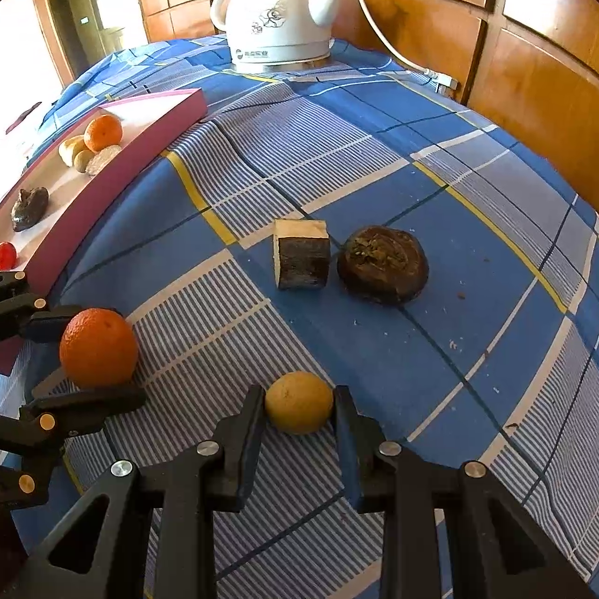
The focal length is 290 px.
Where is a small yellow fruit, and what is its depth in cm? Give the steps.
Location: (299, 400)
Endpoints: (265, 402), (332, 402)
Apparent size = 332 - 265 = 67 px
Actual size ≈ 2.6 cm
Depth = focal length × actual size / apparent size = 290 × 2.6 / 67 = 11.3 cm
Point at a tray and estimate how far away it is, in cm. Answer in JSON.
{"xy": [88, 197], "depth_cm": 14.9}
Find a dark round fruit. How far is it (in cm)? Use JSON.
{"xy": [383, 265], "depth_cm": 12.7}
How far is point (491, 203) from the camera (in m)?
0.18
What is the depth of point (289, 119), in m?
0.21
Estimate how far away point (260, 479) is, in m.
0.11
